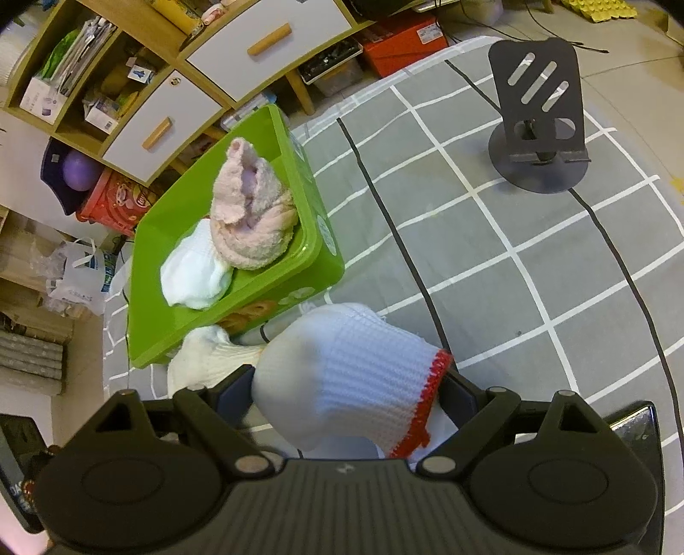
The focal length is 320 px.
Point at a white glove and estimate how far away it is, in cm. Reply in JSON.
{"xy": [342, 376], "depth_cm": 10.9}
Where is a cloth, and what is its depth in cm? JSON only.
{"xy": [513, 278], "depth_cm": 19.5}
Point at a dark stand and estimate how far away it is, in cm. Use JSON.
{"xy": [536, 124], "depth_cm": 15.3}
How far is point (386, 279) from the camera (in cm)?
24.1
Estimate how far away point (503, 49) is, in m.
0.12
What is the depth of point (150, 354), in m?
0.27
